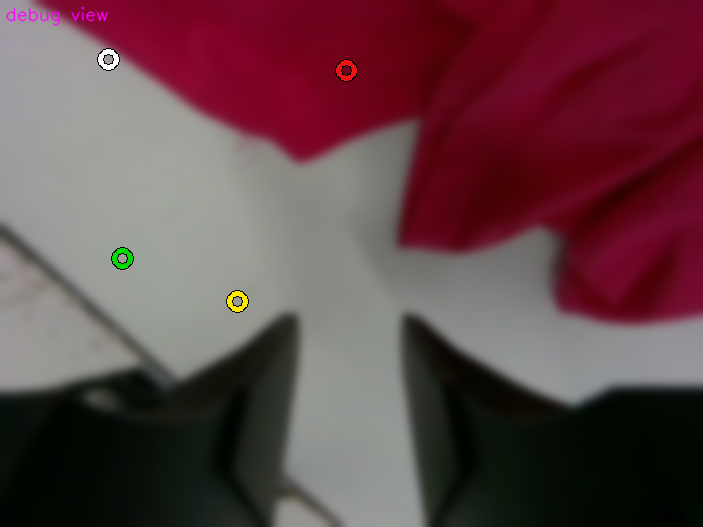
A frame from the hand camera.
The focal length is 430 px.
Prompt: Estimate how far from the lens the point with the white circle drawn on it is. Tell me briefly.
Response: I'd say 14.9 centimetres.

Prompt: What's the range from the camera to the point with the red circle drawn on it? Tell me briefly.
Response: It's roughly 13.7 centimetres from the lens.

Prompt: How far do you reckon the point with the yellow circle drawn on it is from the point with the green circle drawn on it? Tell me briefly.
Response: It's about 6.0 centimetres.

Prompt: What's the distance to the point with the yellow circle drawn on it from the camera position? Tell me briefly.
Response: It's 22.7 centimetres away.

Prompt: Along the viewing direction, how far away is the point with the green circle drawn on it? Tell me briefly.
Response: 21.4 centimetres.

